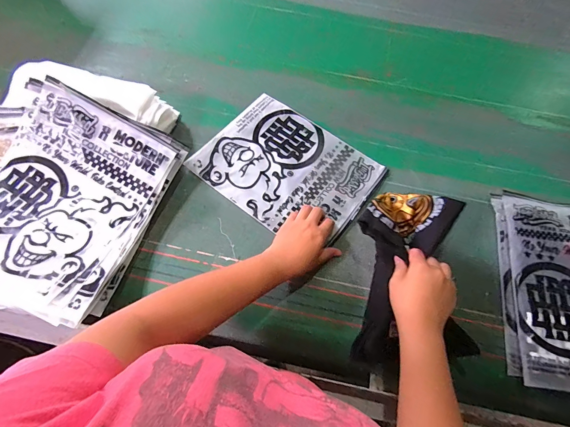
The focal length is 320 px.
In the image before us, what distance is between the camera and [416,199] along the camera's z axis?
21.04 inches

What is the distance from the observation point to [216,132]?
0.656 m

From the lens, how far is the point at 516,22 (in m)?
0.827

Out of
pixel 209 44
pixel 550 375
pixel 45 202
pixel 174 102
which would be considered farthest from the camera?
pixel 209 44

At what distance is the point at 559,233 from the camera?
0.553 metres

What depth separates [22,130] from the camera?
1.853 feet

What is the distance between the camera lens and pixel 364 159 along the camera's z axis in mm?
646

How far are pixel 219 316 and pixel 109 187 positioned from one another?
12.56 inches

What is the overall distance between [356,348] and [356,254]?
152mm

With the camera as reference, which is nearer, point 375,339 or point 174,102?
point 375,339

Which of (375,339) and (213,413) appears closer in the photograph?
(213,413)

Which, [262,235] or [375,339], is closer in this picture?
[375,339]

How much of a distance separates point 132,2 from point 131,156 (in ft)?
1.838

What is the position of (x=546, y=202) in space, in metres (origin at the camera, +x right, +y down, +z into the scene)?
(0.478, -0.020, 0.584)

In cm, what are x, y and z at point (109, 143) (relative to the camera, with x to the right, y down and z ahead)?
(-30.8, -12.2, 56.0)

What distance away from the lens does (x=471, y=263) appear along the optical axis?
575 millimetres

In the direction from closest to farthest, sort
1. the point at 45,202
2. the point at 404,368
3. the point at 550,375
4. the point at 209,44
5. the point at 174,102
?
the point at 404,368, the point at 550,375, the point at 45,202, the point at 174,102, the point at 209,44

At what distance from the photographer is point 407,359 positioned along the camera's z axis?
0.389 m

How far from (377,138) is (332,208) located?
200 millimetres

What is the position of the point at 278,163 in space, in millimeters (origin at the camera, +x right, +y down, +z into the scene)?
(-12, -98, 634)

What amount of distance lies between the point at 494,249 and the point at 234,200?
0.478 m

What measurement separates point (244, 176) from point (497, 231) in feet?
1.563

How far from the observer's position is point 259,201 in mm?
595
